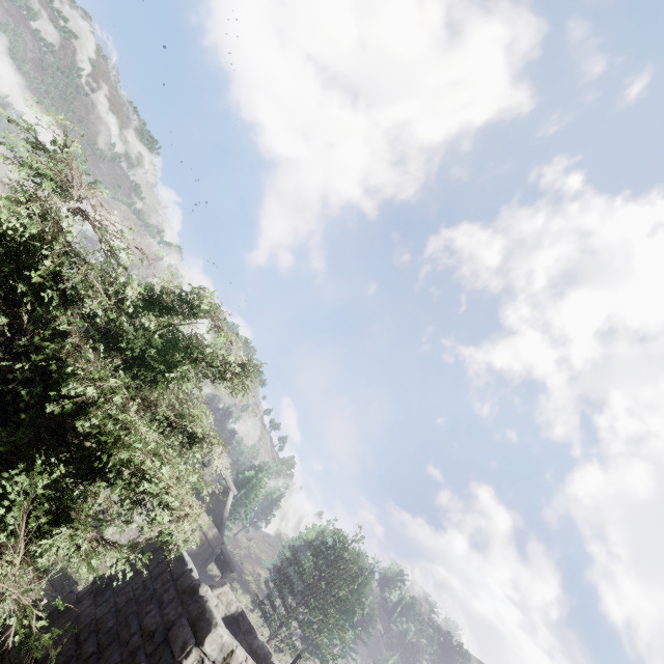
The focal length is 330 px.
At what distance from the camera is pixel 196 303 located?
5352mm

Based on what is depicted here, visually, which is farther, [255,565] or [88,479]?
[255,565]

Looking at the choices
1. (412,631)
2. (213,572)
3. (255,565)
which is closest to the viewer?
(213,572)

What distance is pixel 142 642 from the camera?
664cm

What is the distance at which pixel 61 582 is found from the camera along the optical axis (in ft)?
42.3

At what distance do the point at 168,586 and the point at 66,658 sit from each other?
2233mm

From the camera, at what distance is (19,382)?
6.19 meters

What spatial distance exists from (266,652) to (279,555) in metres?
33.1

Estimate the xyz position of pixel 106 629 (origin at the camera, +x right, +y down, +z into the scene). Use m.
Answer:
(-4.95, 6.53, 7.29)

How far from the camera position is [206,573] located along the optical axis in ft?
103

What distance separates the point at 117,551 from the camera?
4418 millimetres

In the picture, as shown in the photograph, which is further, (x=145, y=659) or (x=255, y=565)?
(x=255, y=565)

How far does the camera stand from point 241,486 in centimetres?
3506

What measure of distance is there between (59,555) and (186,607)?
1152 centimetres

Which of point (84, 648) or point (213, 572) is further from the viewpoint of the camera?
point (213, 572)

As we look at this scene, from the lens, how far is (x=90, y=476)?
6.20 m

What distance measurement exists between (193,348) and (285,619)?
72.9 ft

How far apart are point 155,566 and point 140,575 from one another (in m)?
0.38

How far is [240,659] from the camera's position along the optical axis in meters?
6.64

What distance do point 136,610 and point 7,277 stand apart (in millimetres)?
7506

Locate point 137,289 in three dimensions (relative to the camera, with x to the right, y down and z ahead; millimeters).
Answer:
(-2676, -578, 4566)

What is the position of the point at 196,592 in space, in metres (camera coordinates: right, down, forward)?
(-2.91, 5.60, 7.13)

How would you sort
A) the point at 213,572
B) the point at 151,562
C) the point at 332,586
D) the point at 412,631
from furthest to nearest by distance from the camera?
the point at 412,631 > the point at 213,572 > the point at 332,586 > the point at 151,562
